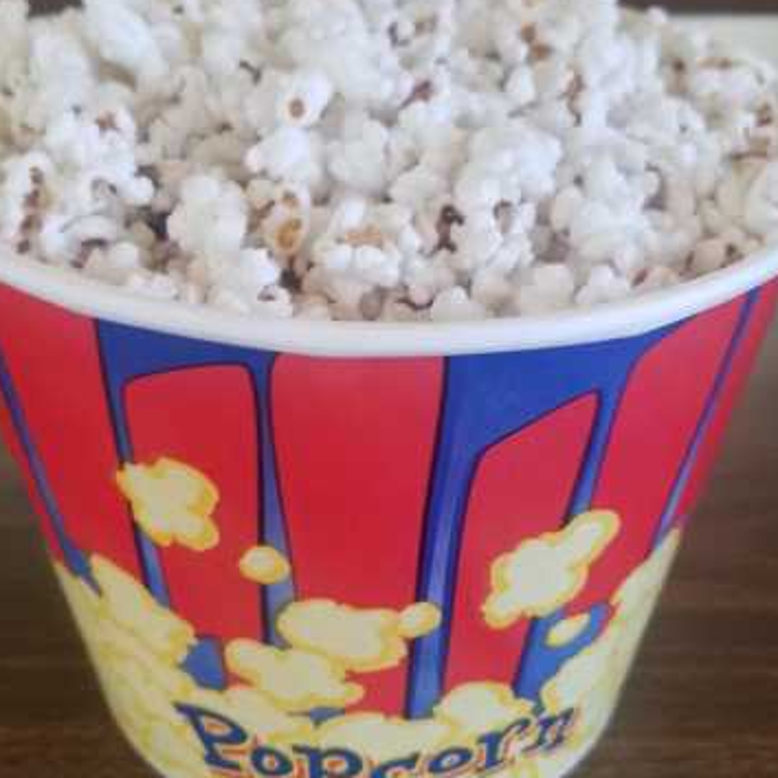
What distance is there between the popcorn seen at (x=363, y=137) and the popcorn bucket seen at (x=359, y=517)?
A) 0.034m B) 0.130m C) 0.053m D) 0.083m
D) 0.083m
What's the distance from my viewpoint to the popcorn seen at (x=363, y=137)?
A) 1.684m B) 0.883m C) 0.463m D) 3.210m
C) 0.463m
